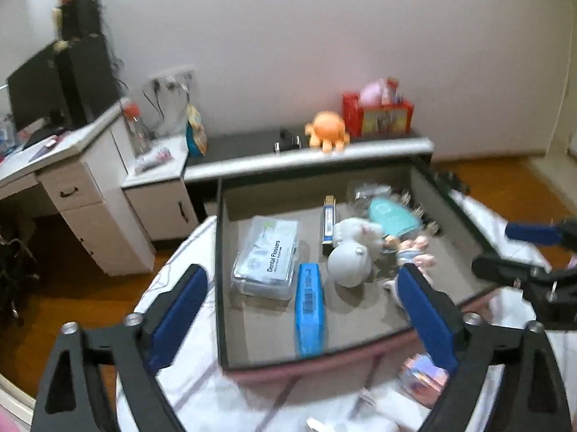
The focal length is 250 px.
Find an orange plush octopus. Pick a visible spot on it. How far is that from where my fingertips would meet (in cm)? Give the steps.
Where the fingertips would meet: at (299, 261), depth ≈ 13.1 cm
Orange plush octopus: at (327, 131), depth ≈ 106.9 cm
Ahead = object depth - fingertip depth = 106.9 - 13.1 = 93.8 cm
Right of the fingertips ≈ 11.8 cm
Down from the fingertips ≈ -31.4 cm
Total distance = √(ahead² + right² + down²) = √(93.8² + 11.8² + (-31.4)²) = 99.6 cm
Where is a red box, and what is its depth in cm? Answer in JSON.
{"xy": [378, 114], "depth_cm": 115.0}
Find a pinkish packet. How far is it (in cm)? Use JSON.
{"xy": [424, 378], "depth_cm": 14.0}
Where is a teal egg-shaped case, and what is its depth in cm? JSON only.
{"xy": [393, 215], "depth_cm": 28.4}
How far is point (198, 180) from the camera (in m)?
0.99
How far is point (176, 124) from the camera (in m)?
1.17
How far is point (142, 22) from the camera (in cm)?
81.0
